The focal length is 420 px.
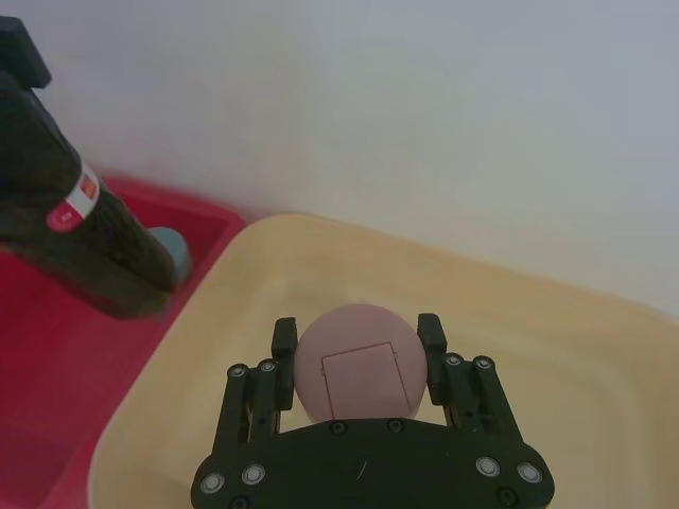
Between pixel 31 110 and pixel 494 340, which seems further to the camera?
pixel 494 340

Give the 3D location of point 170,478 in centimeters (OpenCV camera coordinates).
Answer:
(-11.9, 15.6, 28.7)

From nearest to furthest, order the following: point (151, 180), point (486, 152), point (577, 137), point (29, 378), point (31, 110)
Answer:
point (31, 110) → point (577, 137) → point (486, 152) → point (29, 378) → point (151, 180)

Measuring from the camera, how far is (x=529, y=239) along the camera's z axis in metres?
0.283

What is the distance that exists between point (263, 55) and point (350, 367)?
0.665 feet

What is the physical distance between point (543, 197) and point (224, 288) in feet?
0.767

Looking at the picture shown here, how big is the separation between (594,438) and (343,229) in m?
0.251

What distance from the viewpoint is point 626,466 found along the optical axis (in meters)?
0.297

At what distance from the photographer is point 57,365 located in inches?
13.07

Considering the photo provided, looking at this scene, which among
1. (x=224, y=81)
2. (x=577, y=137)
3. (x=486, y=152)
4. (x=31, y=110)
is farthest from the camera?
(x=224, y=81)

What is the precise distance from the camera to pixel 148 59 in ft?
0.948

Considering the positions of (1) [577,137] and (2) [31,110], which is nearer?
(2) [31,110]

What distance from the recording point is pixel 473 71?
214mm

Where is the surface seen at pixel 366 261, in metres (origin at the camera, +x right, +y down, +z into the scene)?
(0.021, 0.006, 0.354)

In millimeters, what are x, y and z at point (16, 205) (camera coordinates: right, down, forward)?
(-96, -15, 122)

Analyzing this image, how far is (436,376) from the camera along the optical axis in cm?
14.8

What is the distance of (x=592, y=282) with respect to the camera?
0.289 meters

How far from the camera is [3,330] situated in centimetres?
34.1

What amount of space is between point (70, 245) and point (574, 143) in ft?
0.777

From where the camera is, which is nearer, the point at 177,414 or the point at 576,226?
the point at 576,226

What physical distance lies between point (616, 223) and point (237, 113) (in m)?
0.257

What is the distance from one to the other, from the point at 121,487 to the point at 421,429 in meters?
0.220

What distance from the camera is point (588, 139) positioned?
216 mm
